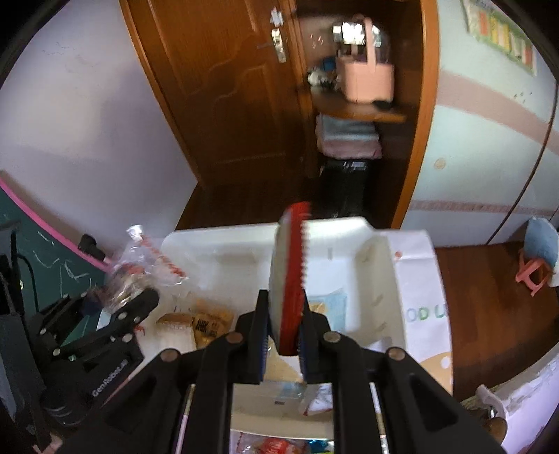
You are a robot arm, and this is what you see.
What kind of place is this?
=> A room in a home
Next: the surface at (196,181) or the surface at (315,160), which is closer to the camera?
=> The surface at (315,160)
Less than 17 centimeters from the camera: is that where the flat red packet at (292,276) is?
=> Yes
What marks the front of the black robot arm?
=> Small white lettering
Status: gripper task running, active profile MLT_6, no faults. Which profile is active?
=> MLT_6
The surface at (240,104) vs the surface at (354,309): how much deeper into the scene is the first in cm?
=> 76.9 centimeters
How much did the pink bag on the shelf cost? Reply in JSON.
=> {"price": null, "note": "can't tell from the photo"}
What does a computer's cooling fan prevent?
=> Overheating
